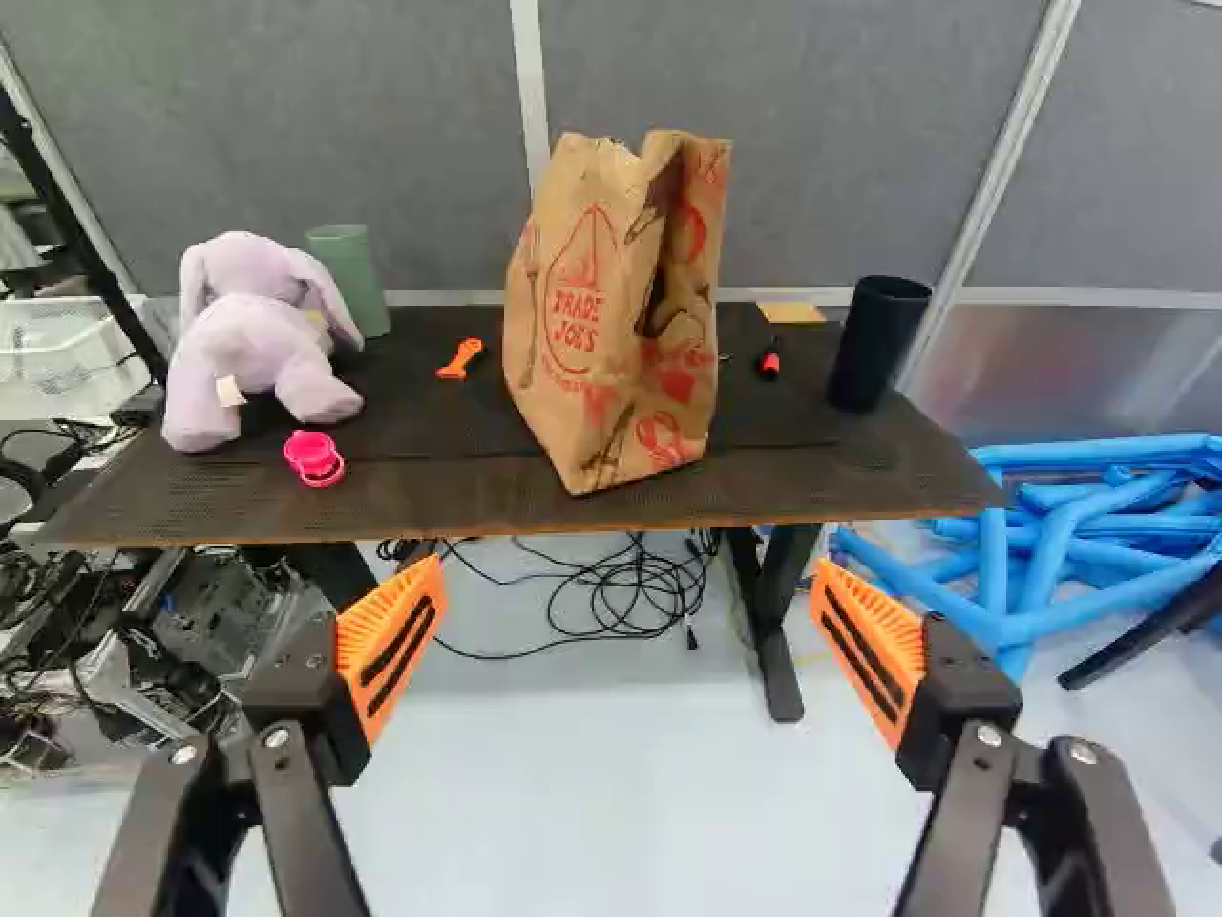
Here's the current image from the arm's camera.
<question>To slide the black cup at (879, 342) away from the green cup at (350, 276), which way do I push it, right or left, from the camera's view?
[1] left
[2] right</question>
<answer>[2] right</answer>
<question>Coming at the green cup at (350, 276) from the side opposite the black cup at (879, 342): is that the right or left in the camera image?
[1] right
[2] left</question>
<answer>[2] left</answer>
<question>As a diptych made by cutting this image in two, which panel shows the purple plush toy, right or left?
[1] right
[2] left</question>
<answer>[2] left</answer>
